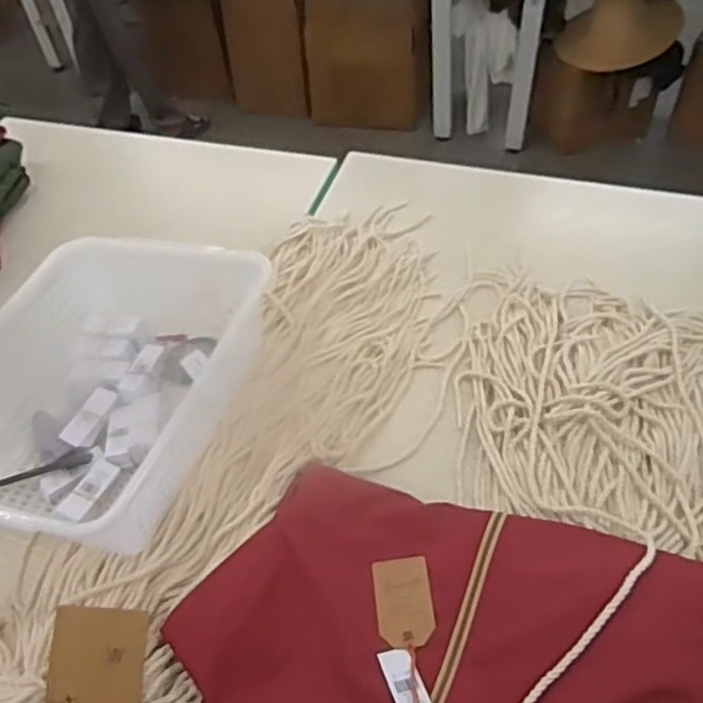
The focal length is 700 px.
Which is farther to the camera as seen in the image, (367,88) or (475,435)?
(367,88)

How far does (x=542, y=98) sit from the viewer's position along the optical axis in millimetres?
2576

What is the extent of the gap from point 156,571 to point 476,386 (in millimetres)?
466

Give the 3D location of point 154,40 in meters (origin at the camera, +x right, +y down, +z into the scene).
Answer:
(-0.652, -0.997, 2.568)

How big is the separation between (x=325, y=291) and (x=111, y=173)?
559 mm

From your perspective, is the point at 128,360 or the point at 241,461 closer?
the point at 241,461

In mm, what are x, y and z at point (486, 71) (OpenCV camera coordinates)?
(461, -923, 2621)

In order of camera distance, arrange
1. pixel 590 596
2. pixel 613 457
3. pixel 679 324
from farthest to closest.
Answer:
pixel 679 324
pixel 613 457
pixel 590 596

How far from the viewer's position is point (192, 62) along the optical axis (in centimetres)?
269.5

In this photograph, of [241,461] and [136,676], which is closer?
[136,676]

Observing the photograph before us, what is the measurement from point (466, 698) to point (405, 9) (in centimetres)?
235.0

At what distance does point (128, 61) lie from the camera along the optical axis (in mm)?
2562

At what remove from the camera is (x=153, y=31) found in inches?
101.27

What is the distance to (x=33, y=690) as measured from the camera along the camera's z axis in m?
0.619

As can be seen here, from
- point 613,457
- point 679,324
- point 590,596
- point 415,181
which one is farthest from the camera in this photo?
point 415,181

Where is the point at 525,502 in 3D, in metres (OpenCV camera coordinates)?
(0.199, 0.173, 0.782)

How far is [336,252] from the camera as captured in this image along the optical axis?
1107mm

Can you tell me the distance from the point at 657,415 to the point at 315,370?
43.3cm

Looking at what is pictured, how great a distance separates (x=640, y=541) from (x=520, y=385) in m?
0.260

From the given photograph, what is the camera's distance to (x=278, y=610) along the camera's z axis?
2.257ft

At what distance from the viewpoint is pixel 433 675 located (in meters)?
0.639

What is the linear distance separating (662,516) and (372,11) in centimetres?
216.7

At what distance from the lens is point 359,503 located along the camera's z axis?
2.524ft
